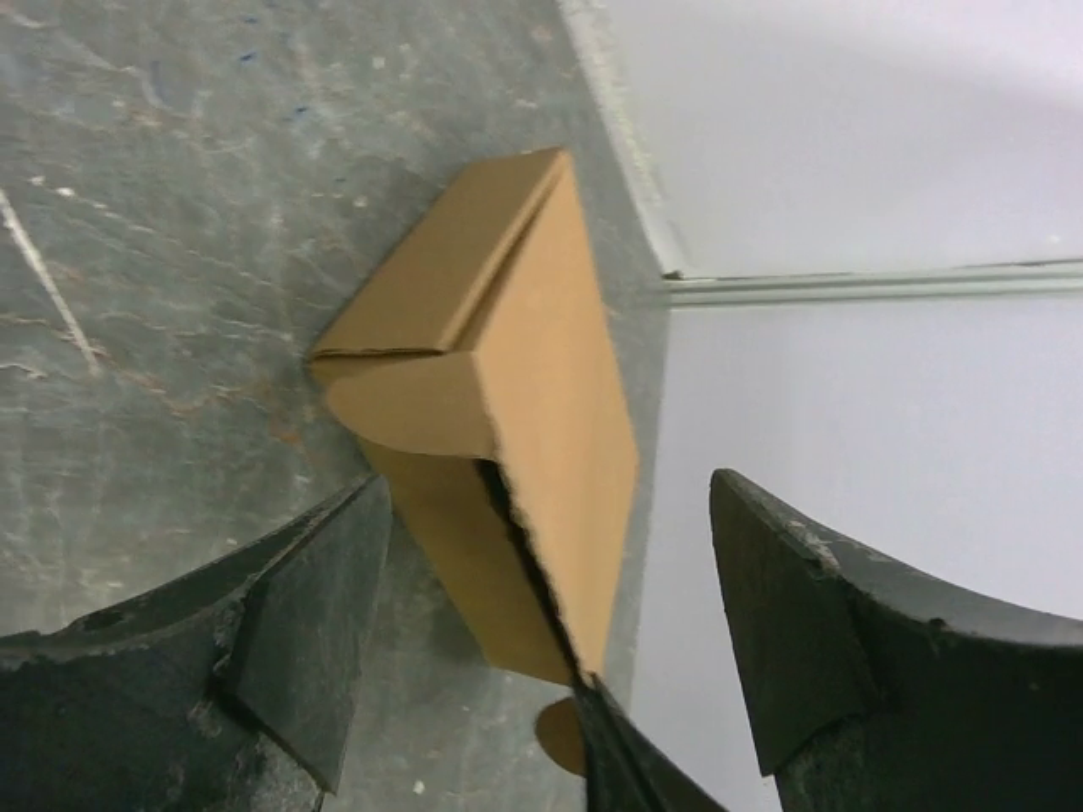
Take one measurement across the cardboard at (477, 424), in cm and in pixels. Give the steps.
Actual size ≈ 27.2 cm
Edge pixels: (429, 213), (534, 675)
Apparent size = √((534 - 429)² + (675 - 213)²) = 474 px
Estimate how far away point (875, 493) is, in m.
0.791
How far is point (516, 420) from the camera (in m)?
0.280
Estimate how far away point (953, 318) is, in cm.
82.7
